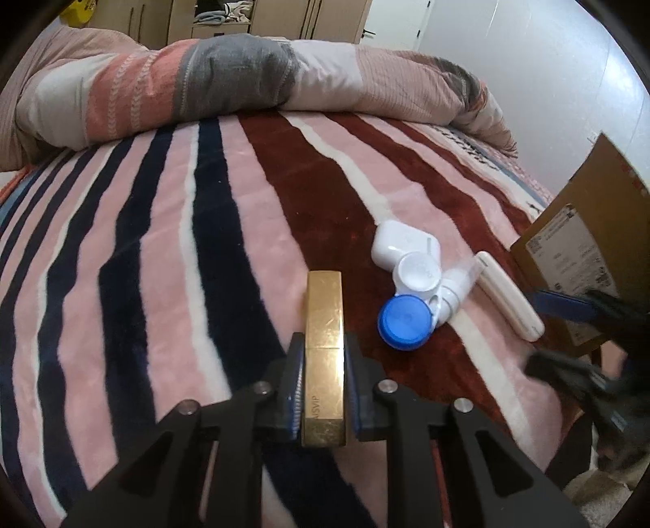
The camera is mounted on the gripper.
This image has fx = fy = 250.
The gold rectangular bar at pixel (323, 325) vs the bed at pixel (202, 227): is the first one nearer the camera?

Yes.

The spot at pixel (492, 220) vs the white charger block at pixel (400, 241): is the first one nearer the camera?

No.

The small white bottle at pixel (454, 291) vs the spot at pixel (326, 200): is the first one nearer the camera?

Yes.

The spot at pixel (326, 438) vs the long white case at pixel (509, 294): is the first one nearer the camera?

Yes.

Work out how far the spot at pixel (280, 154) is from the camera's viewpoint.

9.5 inches.

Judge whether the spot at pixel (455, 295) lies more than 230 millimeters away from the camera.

No.

